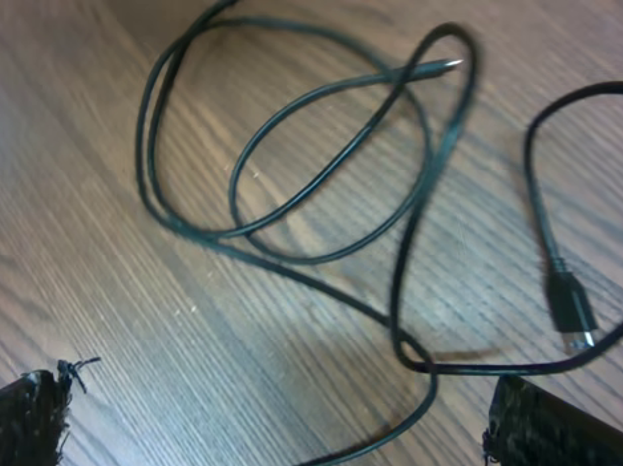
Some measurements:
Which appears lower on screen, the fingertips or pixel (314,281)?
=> The fingertips are lower in the image.
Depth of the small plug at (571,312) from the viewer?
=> In camera coordinates, the small plug at (571,312) has a depth of 210mm.
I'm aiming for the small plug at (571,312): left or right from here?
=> Relative to the end effector, the small plug at (571,312) falls on the right.
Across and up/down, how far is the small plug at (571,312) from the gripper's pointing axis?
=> Aligning the claw with the small plug at (571,312) in the end effector's frame takes 141mm to the right and 50mm down.
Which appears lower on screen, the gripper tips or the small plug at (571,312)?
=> The gripper tips are lower in the picture.
